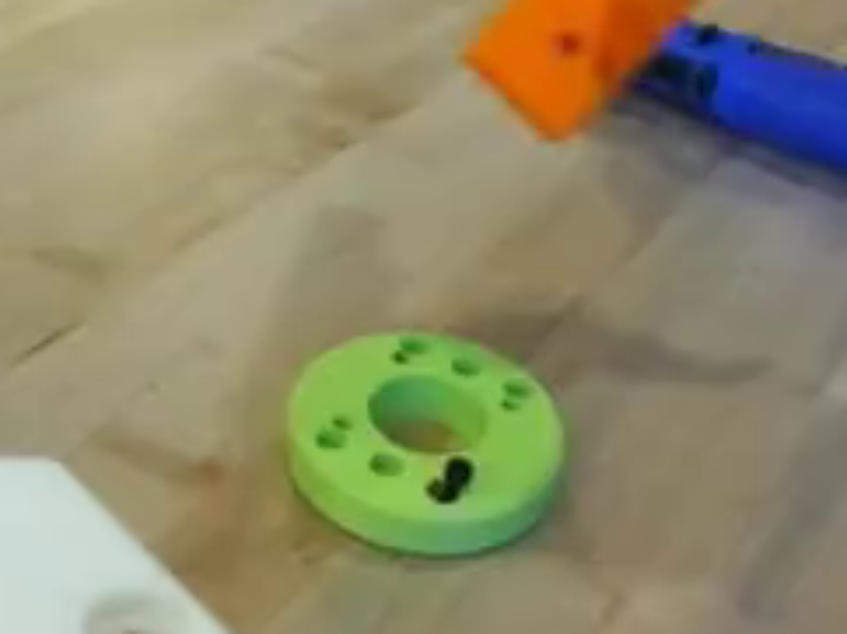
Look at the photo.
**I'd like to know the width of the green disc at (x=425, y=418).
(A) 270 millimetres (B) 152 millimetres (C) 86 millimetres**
(C)

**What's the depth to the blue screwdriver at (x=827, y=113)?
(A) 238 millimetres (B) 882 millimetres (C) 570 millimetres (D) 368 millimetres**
(C)

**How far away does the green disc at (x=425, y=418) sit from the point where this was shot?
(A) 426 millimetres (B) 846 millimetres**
(A)

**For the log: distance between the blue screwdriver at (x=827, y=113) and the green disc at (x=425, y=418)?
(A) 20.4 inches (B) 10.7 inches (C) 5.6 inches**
(B)

